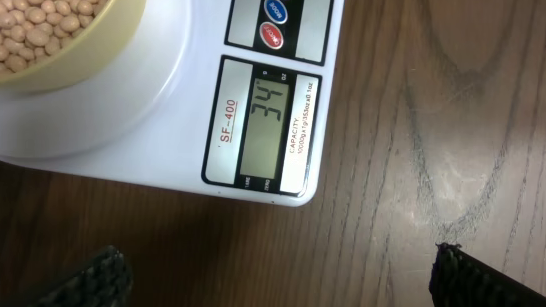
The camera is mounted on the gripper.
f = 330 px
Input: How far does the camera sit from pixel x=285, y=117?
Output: about 18 cm
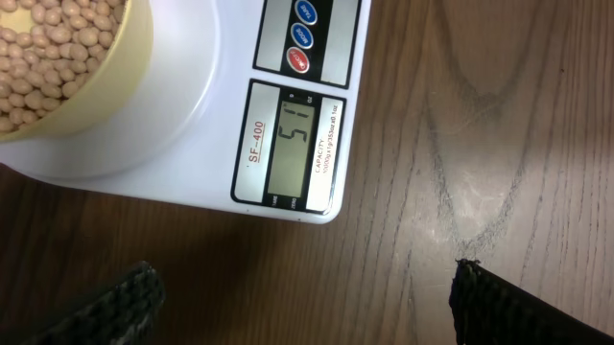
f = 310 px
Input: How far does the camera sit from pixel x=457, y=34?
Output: about 21 cm
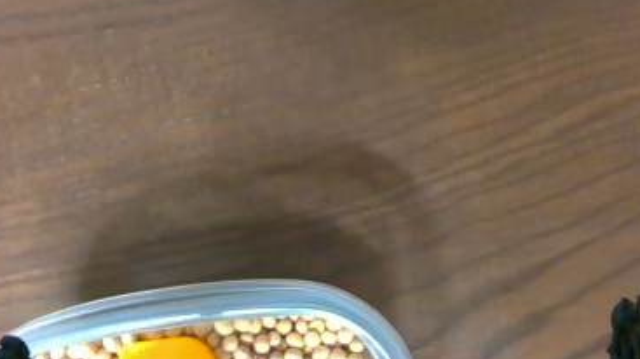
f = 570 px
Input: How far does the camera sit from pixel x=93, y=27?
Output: about 26 cm
